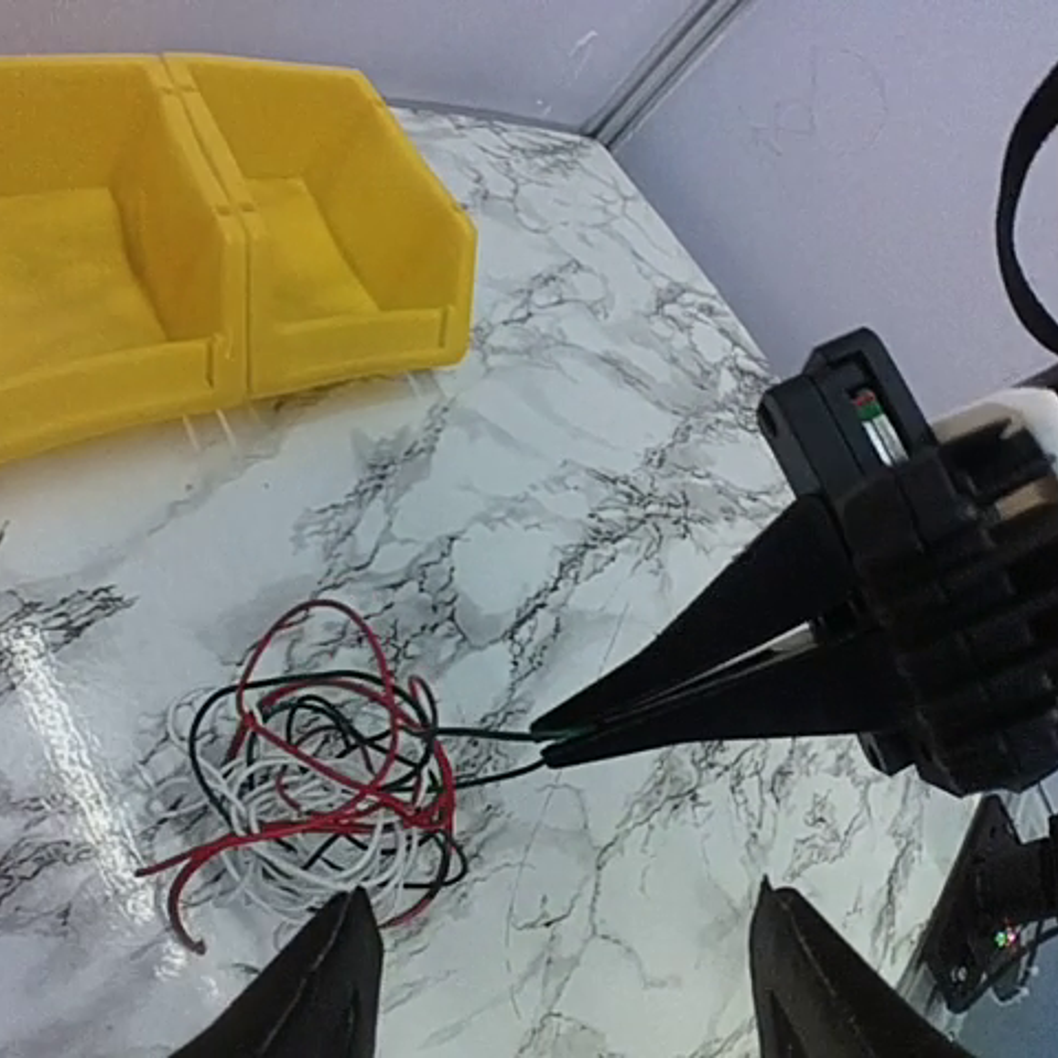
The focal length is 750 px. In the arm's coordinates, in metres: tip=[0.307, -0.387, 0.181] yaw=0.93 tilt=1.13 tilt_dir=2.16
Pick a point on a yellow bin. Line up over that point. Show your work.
Yellow bin: pixel (355, 232)
Spot straight below the gripper: (266, 942)
Offset right in the picture ~ -0.029 m (measured in the arm's xy plane; from this camera angle, the point appears right of the landing spot)
Offset up in the picture ~ 0.341 m
Picture right, in the arm's axes = (cos(yaw), sin(yaw)) = (cos(0.93), sin(0.93)) = (0.598, 0.802)
Picture up, in the arm's axes = (-sin(yaw), cos(yaw)) = (-0.802, 0.598)
Move = offset right * picture right + offset up * picture up = -0.029 * (0.598, 0.802) + 0.341 * (-0.802, 0.598) = (-0.291, 0.181) m
Target = tip + move = (0.307, -0.387) + (-0.291, 0.181) = (0.016, -0.206) m
Distance to move = sqrt((-0.291)**2 + 0.181**2) = 0.343 m
Already lined up (within 0.02 m)? 0.343 >= 0.02, so no
